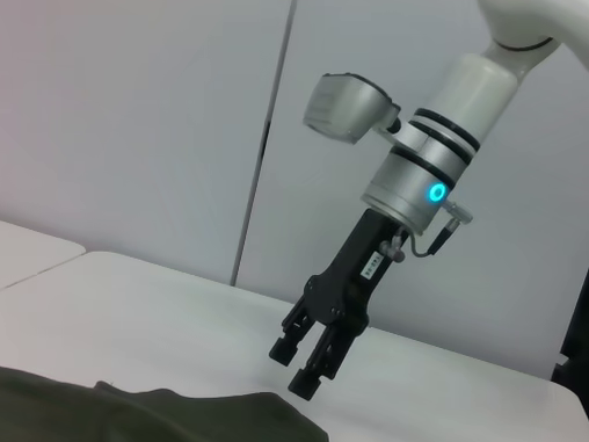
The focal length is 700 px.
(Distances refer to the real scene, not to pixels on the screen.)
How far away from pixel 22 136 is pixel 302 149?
0.359 metres

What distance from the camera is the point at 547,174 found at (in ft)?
2.575

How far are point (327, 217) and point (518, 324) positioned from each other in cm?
25.2

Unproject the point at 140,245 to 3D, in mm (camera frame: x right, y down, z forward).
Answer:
(-194, 31, 892)

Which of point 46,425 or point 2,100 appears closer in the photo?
point 46,425

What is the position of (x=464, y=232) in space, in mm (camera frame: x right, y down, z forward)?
(194, 13, 812)

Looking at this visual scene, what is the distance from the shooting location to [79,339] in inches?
24.87

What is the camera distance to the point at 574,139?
0.774 meters

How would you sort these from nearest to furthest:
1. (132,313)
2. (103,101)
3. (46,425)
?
(46,425)
(132,313)
(103,101)

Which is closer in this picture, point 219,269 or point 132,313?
point 132,313

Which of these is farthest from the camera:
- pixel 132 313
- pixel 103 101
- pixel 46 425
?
pixel 103 101

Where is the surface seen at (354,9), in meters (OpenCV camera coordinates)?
(0.066, -0.234, 0.788)

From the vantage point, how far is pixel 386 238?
1.733 ft

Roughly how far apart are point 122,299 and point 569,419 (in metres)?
0.470

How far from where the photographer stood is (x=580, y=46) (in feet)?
1.652

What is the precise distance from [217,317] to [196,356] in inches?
4.24

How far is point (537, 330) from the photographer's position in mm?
819

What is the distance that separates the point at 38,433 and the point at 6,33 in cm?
58.5

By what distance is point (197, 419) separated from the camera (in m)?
0.534

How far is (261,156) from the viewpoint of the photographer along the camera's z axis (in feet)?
2.756

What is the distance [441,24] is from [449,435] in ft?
1.412

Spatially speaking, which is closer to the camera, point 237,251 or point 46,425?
point 46,425

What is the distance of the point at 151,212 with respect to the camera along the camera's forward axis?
2.891ft
